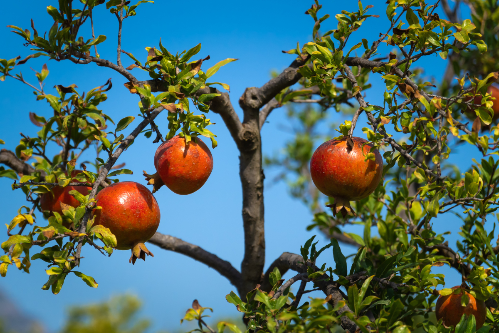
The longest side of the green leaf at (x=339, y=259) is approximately 5.4 cm.
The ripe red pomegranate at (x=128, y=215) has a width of 7.8 cm.
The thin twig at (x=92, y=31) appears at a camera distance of 64.3 cm.
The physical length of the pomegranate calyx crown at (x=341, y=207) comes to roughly 4.1 cm.
